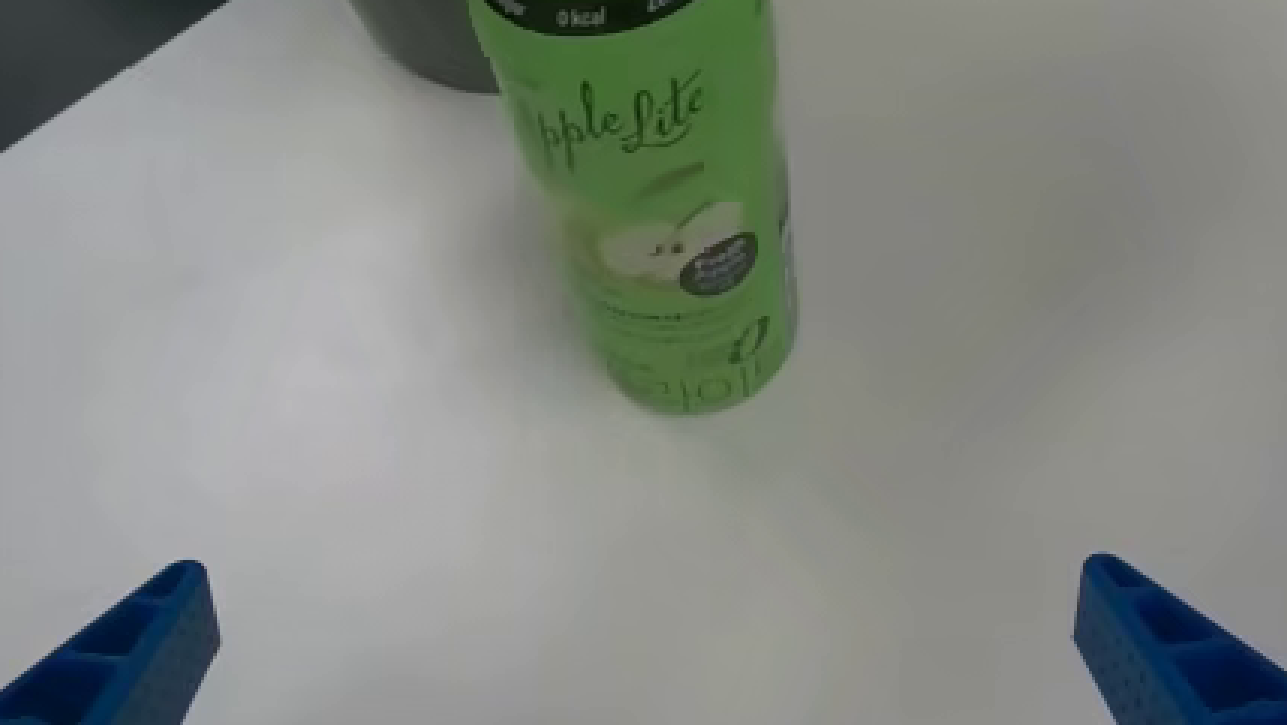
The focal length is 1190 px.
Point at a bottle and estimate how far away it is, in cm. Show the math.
Pixel: (638, 163)
Edges: (492, 72), (773, 42)
Size in the image = √((773 - 492)² + (72 - 42)²) = 283 px
Real size ≈ 5.9 cm
Distance = focal length · real size / size in the image = 1190 · 5.9 / 283 = 24.8 cm
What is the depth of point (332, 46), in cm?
46.6
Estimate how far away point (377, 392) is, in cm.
37.4
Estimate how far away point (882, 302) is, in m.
0.365
